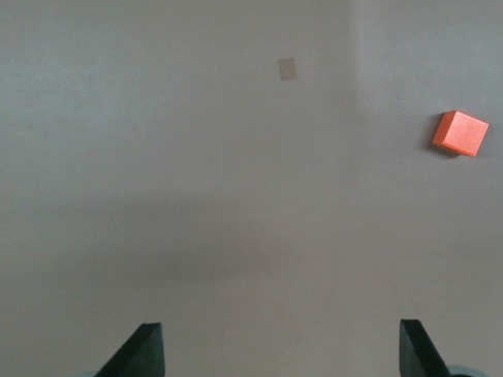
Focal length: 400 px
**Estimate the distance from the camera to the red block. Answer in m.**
Roughly 0.541 metres.

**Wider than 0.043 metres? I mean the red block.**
Yes.

